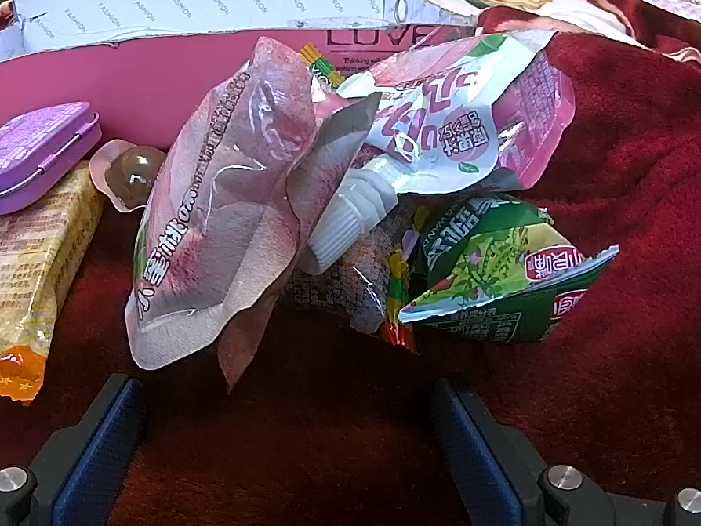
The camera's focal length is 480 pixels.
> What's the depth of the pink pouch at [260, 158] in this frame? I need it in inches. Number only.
3
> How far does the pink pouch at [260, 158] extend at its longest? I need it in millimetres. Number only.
67
